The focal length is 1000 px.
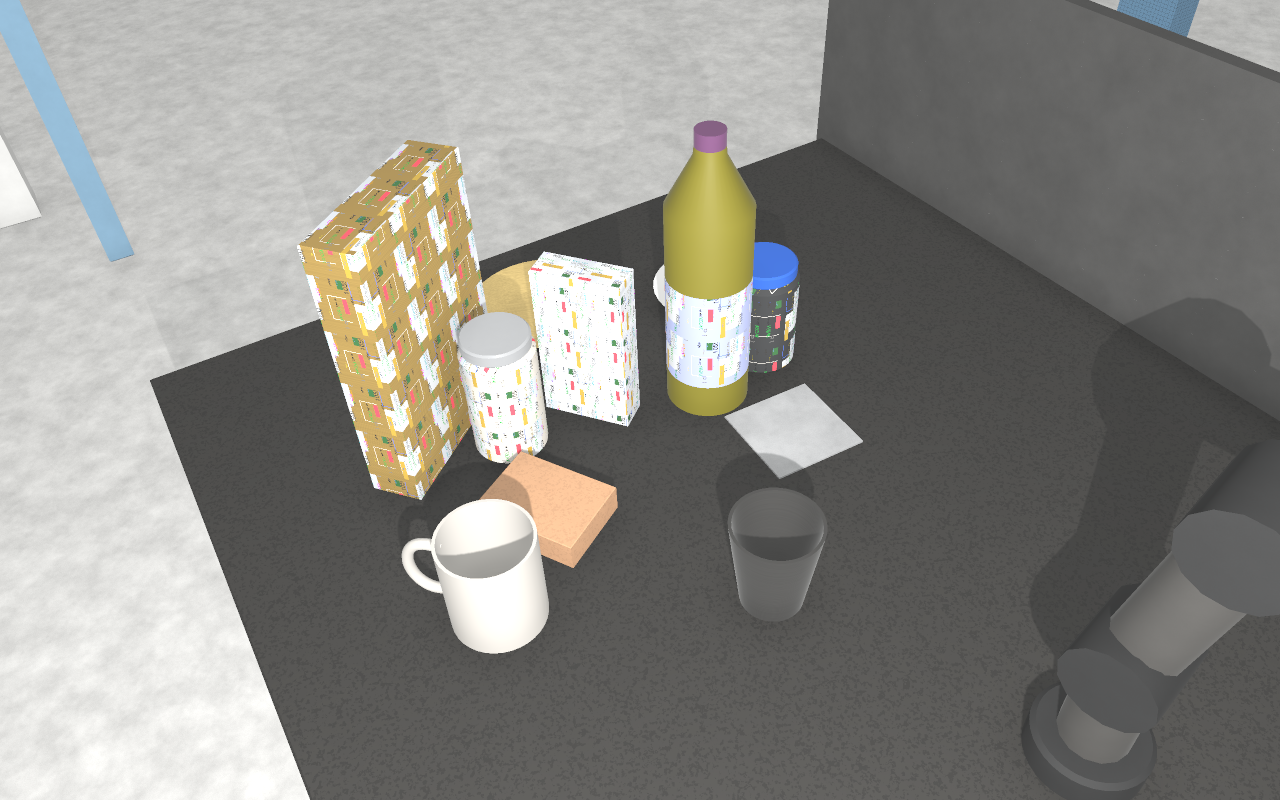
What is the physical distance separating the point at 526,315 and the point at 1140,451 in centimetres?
68.6

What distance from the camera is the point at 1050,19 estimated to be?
108.3 centimetres

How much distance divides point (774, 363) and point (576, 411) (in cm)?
22.4

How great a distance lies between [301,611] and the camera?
90.0 centimetres

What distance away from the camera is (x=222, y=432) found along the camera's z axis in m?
1.076

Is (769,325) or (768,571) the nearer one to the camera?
(768,571)

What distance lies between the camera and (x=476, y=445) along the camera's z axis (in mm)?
1033

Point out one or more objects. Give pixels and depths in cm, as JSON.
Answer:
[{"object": "tile", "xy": [793, 430], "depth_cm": 104.3}, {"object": "bottle", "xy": [708, 278], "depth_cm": 94.6}]

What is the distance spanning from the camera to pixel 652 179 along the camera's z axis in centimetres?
276.3

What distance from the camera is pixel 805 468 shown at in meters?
1.006

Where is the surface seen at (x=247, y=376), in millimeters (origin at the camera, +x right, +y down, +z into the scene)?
(-449, -27, 1143)

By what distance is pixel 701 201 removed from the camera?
905 mm

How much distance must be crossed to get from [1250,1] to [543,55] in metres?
2.480

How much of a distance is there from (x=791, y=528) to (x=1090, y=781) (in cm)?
29.5

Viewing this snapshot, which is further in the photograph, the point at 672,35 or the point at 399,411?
the point at 672,35

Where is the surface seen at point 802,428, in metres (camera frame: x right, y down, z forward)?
(0.170, 0.030, 1.045)

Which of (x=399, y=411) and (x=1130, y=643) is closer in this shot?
(x=1130, y=643)

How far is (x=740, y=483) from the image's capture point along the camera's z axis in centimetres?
99.4
